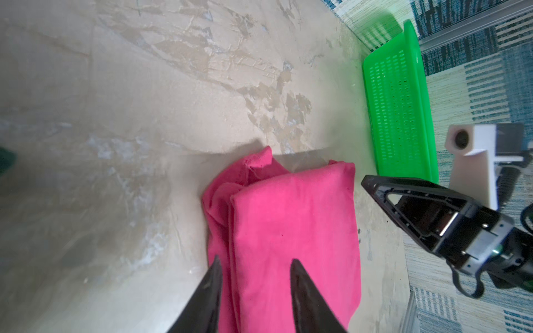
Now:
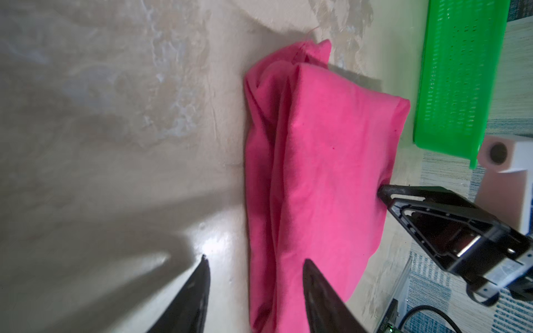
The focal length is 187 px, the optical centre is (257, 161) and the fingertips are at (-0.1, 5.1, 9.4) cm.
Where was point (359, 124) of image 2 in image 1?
[304, 206]
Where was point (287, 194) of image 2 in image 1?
[240, 293]
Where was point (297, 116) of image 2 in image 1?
[239, 231]
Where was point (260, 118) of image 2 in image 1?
[216, 227]
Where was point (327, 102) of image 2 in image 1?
[267, 205]
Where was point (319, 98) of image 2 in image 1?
[259, 206]
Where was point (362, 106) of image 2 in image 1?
[304, 190]
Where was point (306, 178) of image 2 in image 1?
[254, 276]
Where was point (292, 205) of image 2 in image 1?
[245, 302]
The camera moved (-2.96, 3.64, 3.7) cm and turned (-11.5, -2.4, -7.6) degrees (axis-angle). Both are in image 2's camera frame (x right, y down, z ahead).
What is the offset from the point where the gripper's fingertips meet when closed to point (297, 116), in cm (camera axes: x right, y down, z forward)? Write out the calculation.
In image 1: (239, 231)
Lens distortion: small, but non-square pixels can throw off triangulation
Depth ≈ 9.8 cm
Right of the camera ≈ 2.1 cm
Down from the camera ≈ -2.2 cm
From the fingertips = (right, down, depth) − fingertips = (2.1, -2.2, 9.8) − (-0.1, 5.1, 9.4) = (2.2, -7.3, 0.4) cm
Between the fingers? no
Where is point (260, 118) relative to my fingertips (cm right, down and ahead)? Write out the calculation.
In image 1: (216, 227)
Lens distortion: small, but non-square pixels can throw off triangulation
Depth ≈ 10.7 cm
Right of the camera ≈ 0.2 cm
Down from the camera ≈ -2.3 cm
From the fingertips = (right, down, depth) − fingertips = (0.2, -2.3, 10.7) − (-0.1, 5.1, 9.4) = (0.3, -7.4, 1.3) cm
Between the fingers? no
